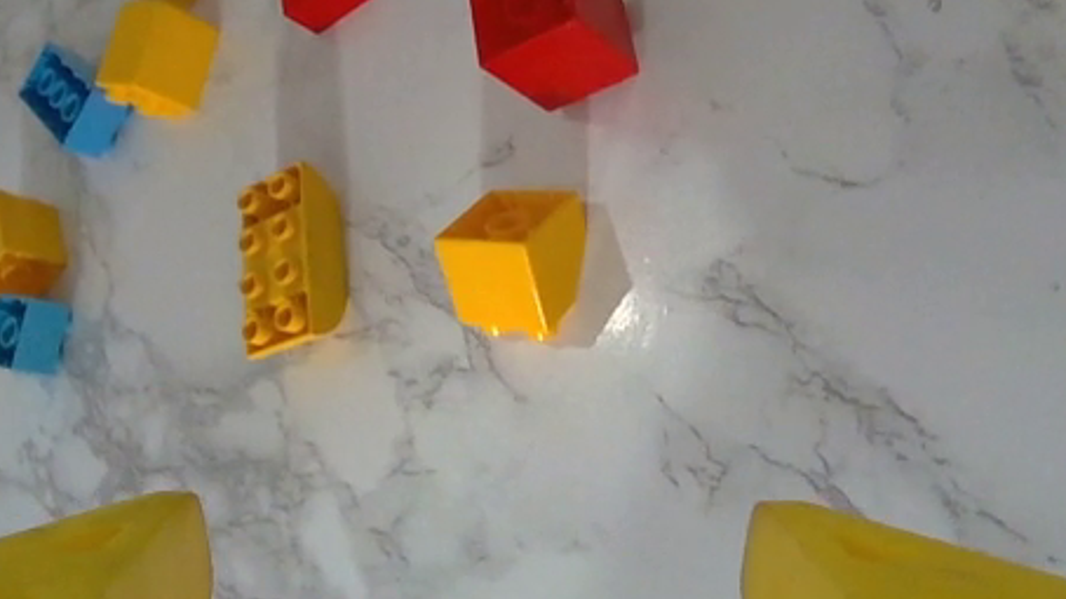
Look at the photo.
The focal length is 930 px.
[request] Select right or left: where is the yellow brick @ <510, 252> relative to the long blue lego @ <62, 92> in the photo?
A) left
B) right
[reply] B
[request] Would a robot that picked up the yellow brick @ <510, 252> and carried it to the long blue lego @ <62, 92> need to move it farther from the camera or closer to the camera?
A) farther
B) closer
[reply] A
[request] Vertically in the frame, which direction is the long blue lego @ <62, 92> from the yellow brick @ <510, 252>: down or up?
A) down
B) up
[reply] B
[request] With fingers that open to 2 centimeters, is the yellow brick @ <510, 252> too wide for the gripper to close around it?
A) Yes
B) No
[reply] A
